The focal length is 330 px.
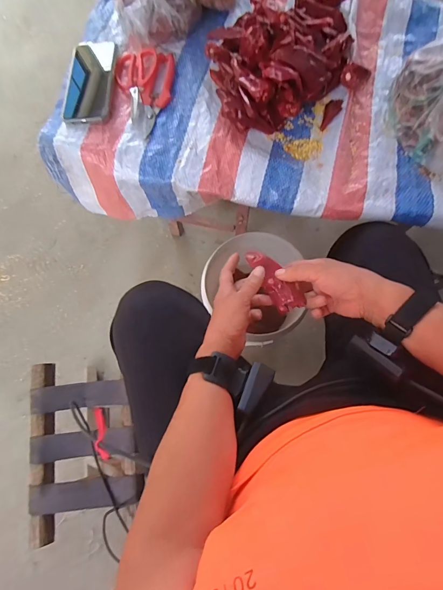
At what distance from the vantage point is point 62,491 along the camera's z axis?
0.591 metres

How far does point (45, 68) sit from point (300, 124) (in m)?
1.122

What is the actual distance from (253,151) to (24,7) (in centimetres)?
140.1

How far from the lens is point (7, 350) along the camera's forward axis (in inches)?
36.75

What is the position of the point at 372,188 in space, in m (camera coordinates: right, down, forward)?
(0.235, -0.167, 0.513)

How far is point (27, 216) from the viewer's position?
40.67 inches

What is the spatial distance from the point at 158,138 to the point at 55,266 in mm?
626

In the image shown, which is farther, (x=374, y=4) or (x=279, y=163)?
(x=374, y=4)

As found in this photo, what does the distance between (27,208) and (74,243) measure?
207mm

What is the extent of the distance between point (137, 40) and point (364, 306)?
604 mm

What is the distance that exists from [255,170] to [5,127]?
1021 millimetres

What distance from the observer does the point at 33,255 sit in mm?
997

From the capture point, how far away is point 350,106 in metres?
0.545

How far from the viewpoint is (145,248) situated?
0.999 metres

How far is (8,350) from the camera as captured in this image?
0.933 metres

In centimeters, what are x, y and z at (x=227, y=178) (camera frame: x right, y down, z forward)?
(0.9, -18.7, 52.8)

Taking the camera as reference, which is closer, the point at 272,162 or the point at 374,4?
the point at 272,162

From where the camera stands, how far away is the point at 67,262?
3.266 feet

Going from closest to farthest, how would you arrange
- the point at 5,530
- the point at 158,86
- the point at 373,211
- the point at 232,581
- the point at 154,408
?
the point at 232,581, the point at 154,408, the point at 373,211, the point at 158,86, the point at 5,530

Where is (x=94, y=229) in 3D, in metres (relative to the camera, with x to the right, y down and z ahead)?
(-0.393, -0.203, 1.012)

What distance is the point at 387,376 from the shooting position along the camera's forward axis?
0.373 m

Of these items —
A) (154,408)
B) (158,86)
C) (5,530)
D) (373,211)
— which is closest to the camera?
(154,408)

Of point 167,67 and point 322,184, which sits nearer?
point 322,184
